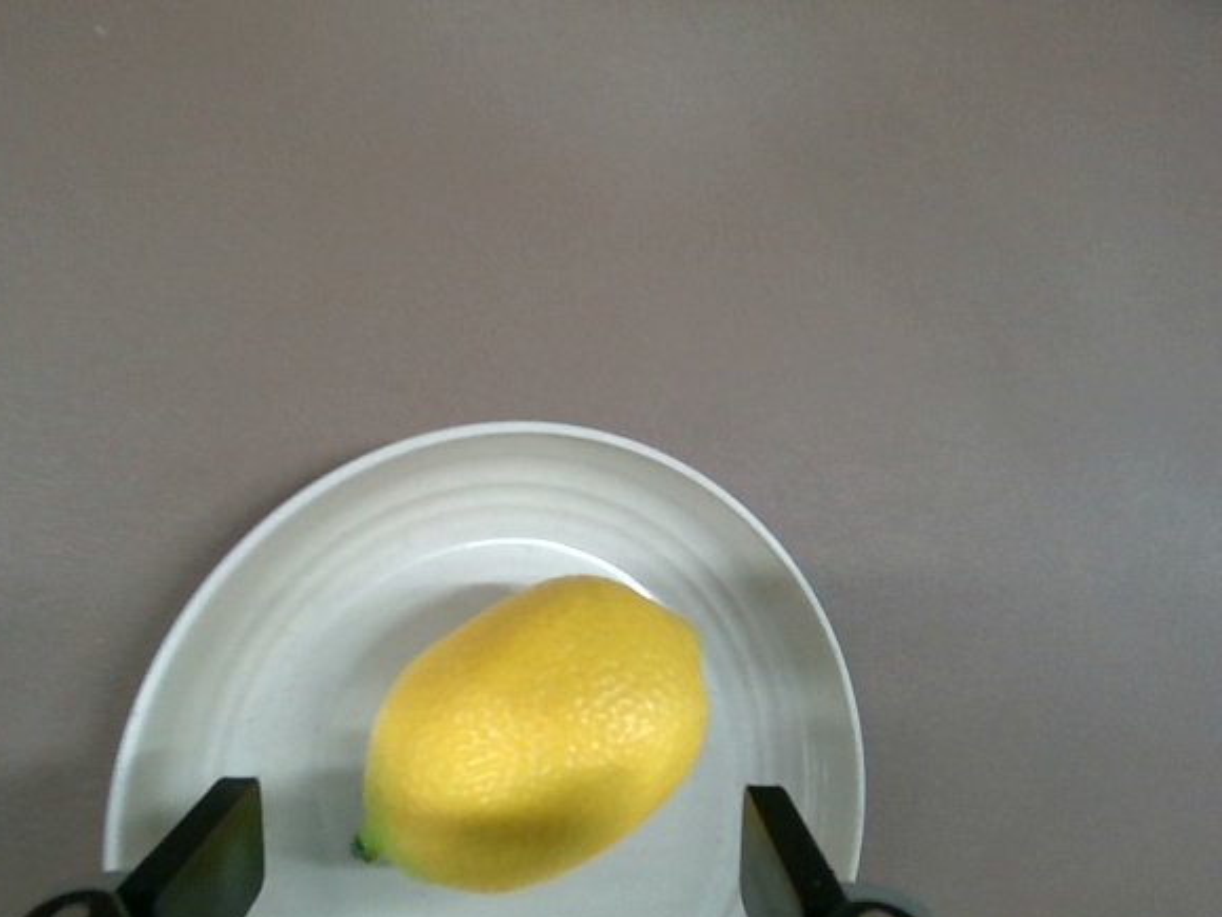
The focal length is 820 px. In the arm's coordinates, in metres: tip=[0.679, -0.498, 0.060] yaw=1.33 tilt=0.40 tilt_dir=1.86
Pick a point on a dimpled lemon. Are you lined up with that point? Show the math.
Dimpled lemon: at (550, 722)
Spot straight below the gripper: (501, 822)
Offset right in the image ≈ 0.010 m
Offset up in the image ≈ 0.020 m
Image right, in the arm's axes = (cos(yaw), sin(yaw)) = (cos(1.33), sin(1.33)) = (0.238, 0.971)
Image up, in the arm's axes = (-sin(yaw), cos(yaw)) = (-0.971, 0.238)
Move = offset right × image right + offset up × image up = 0.010 × (0.238, 0.971) + 0.020 × (-0.971, 0.238) = (-0.017, 0.014) m
Goal = tip + move = (0.679, -0.498) + (-0.017, 0.014) = (0.662, -0.484) m
Distance to move = √((-0.017)² + 0.014²) = 0.022 m
Lined up (within 0.02 m)? 0.022 ≥ 0.02, so no
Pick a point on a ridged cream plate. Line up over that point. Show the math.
Ridged cream plate: at (274, 669)
Spot straight below the gripper: (501, 822)
Offset right in the image ≈ -0.043 m
Offset up in the image ≈ 0.030 m
Image right, in the arm's axes = (cos(yaw), sin(yaw)) = (cos(1.33), sin(1.33)) = (0.238, 0.971)
Image up, in the arm's axes = (-sin(yaw), cos(yaw)) = (-0.971, 0.238)
Move = offset right × image right + offset up × image up = -0.043 × (0.238, 0.971) + 0.030 × (-0.971, 0.238) = (-0.039, -0.035) m
Goal = tip + move = (0.679, -0.498) + (-0.039, -0.035) = (0.640, -0.533) m
Distance to move = √((-0.039)² + (-0.035)²) = 0.052 m
Already lined up (within 0.02 m)? 0.052 ≥ 0.02, so no
